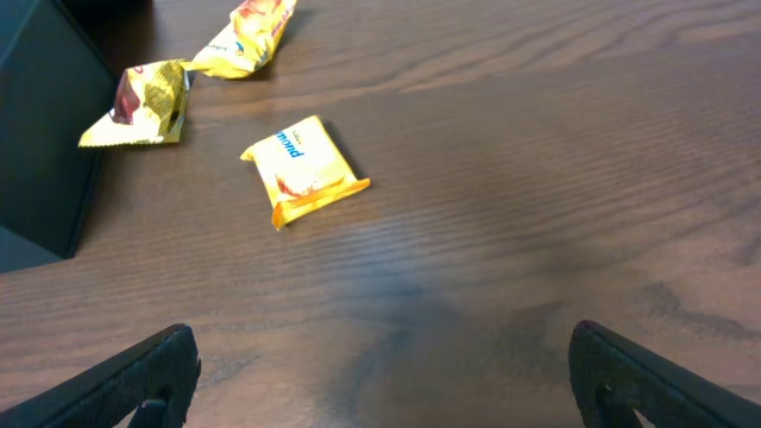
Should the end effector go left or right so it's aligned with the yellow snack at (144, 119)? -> left
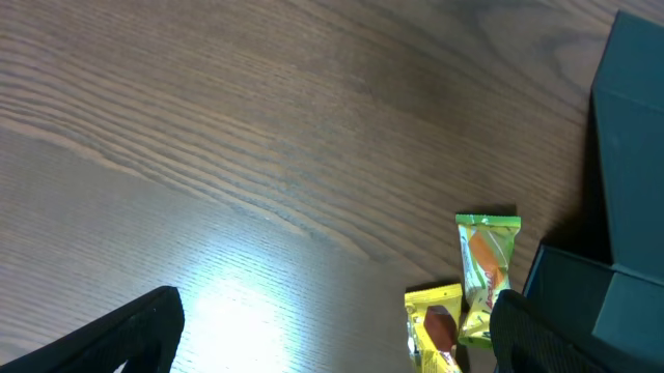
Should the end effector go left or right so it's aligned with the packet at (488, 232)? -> right
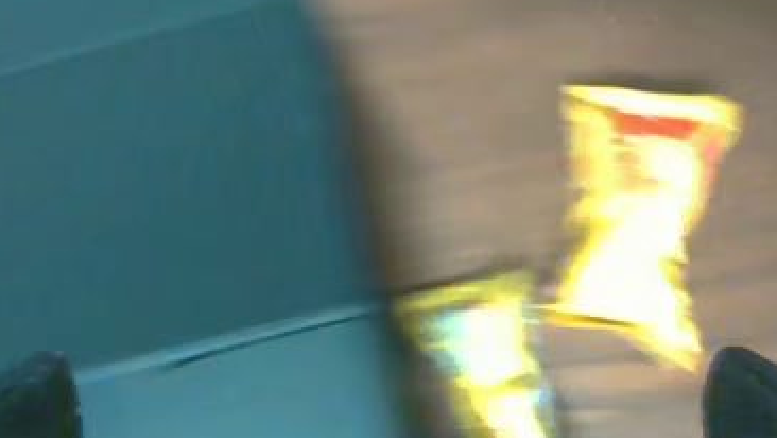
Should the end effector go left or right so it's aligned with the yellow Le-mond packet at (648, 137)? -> right
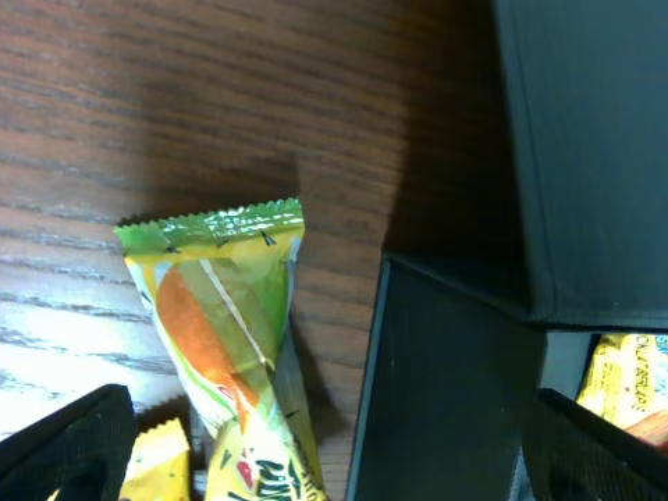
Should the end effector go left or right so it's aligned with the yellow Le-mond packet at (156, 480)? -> left
